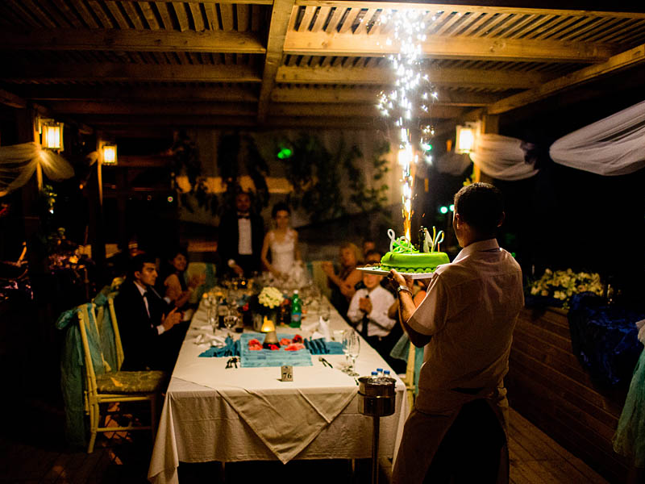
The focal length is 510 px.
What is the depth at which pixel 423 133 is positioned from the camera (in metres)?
3.32

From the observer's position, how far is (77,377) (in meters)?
3.86

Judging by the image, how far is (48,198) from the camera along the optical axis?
5838mm

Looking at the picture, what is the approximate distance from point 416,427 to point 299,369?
1.14 meters

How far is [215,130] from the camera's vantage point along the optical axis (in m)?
8.09

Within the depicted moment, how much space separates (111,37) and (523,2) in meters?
2.77

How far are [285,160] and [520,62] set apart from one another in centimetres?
441

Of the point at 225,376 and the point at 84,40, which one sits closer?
the point at 225,376

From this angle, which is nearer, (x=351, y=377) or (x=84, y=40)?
(x=351, y=377)

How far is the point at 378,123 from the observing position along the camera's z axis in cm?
358

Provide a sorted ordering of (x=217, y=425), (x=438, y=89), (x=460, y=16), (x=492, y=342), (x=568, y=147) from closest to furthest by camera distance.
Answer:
(x=492, y=342)
(x=217, y=425)
(x=460, y=16)
(x=568, y=147)
(x=438, y=89)

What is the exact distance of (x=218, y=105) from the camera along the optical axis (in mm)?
6452

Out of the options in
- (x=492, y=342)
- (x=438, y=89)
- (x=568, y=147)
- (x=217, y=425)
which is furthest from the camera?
(x=438, y=89)

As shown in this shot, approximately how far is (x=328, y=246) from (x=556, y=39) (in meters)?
5.13

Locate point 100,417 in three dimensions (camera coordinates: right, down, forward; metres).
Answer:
(-1.87, 1.48, 4.29)

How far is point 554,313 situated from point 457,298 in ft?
9.09

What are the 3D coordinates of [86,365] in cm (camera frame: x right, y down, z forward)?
(-173, 91, 374)

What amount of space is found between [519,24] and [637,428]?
281 centimetres

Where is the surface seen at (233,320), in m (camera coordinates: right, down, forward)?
(-0.73, 0.64, 4.17)

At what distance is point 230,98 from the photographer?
5681 mm

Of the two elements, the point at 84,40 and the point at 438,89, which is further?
the point at 438,89

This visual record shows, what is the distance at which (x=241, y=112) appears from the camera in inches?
259

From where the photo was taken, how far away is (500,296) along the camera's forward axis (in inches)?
79.9
